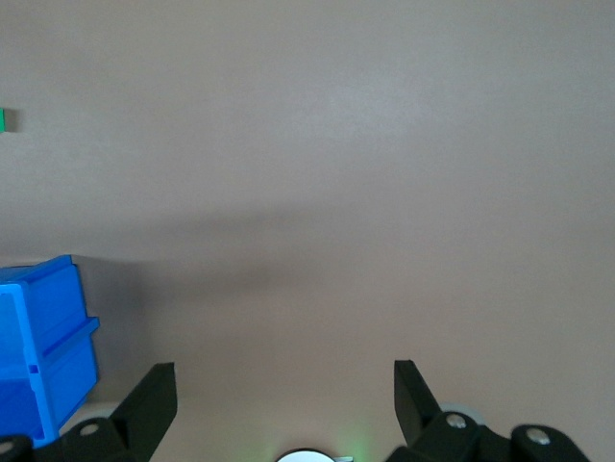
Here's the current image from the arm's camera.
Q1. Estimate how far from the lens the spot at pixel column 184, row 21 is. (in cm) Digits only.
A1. 55.1

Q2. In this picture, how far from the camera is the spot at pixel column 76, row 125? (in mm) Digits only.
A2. 584

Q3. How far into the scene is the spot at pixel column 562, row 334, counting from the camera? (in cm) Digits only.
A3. 64.9

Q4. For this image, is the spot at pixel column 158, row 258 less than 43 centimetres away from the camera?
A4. no

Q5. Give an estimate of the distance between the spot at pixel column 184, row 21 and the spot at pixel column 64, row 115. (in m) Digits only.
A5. 0.239

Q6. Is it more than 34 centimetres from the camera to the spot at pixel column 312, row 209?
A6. yes

